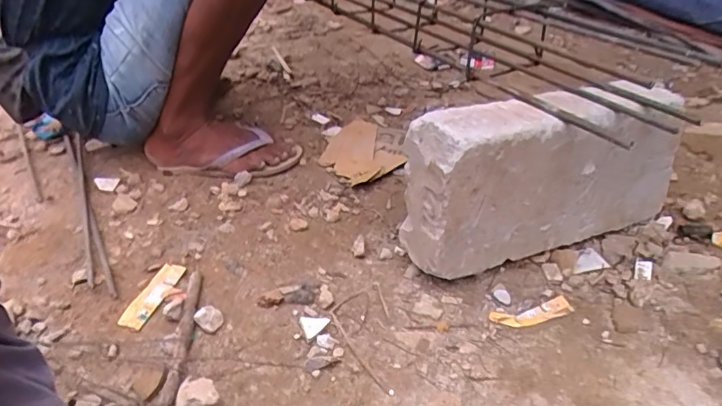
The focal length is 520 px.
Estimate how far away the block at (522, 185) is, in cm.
70.6
